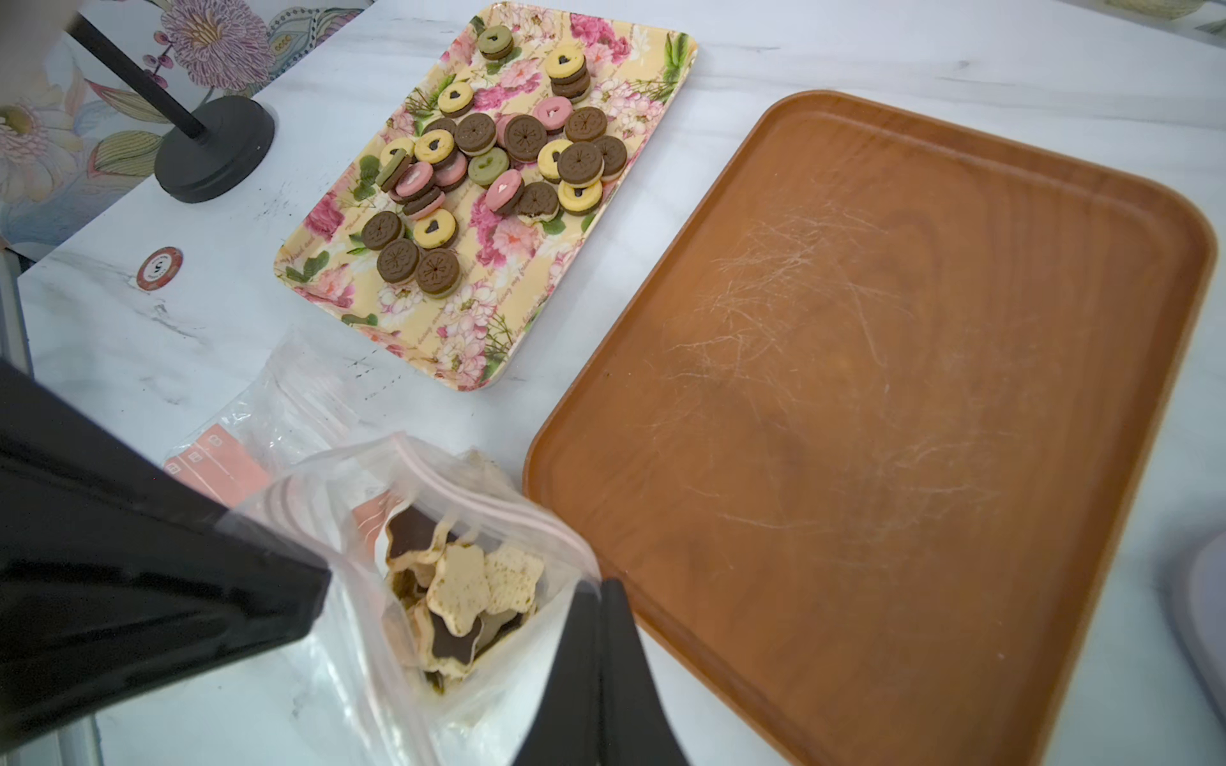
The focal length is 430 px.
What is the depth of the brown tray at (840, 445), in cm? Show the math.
Real size: about 31.2 cm
Opposite edges: (747, 718), (951, 124)
Size in the image = sqrt((951 - 747)^2 + (718 - 124)^2) = 628 px
Depth = focal length * real size / size in the image = 430 * 31.2 / 628 = 21.4 cm
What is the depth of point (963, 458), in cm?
19.4
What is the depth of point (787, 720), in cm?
17.3
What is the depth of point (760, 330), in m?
0.23
